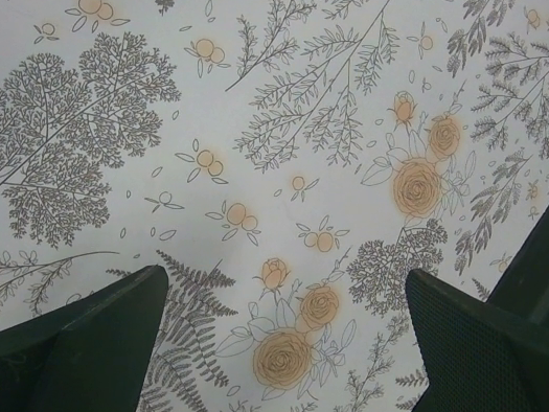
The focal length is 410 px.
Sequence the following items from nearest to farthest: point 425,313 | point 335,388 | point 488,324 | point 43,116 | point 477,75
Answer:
point 488,324 → point 425,313 → point 43,116 → point 335,388 → point 477,75

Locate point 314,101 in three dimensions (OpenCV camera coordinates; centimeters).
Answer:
(2.5, -6.4, 25.4)

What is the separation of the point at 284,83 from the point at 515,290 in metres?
0.243

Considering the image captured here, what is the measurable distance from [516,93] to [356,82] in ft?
0.448

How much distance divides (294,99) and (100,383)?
0.193 m

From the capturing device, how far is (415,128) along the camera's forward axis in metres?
0.278

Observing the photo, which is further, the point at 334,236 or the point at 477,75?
the point at 477,75

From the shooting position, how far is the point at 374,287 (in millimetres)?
276

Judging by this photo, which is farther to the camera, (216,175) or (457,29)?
(457,29)

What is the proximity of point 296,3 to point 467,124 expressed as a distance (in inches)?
5.79

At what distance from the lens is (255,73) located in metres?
0.242

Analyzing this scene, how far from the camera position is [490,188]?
0.992 feet

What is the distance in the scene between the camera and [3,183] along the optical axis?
206 millimetres

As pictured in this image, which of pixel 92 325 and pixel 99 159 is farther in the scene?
pixel 99 159

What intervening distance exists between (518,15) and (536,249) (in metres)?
0.180

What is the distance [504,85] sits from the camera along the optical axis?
0.985 feet

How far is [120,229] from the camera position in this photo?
224mm

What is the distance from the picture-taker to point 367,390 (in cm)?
27.9

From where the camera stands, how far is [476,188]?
298 mm

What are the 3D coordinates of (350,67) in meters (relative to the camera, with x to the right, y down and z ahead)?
(0.048, -0.087, 0.261)

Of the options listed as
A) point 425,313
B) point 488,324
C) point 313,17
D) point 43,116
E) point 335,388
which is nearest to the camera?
point 488,324

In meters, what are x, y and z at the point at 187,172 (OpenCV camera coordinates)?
(-0.049, -0.019, 0.233)

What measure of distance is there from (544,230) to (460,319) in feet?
0.929
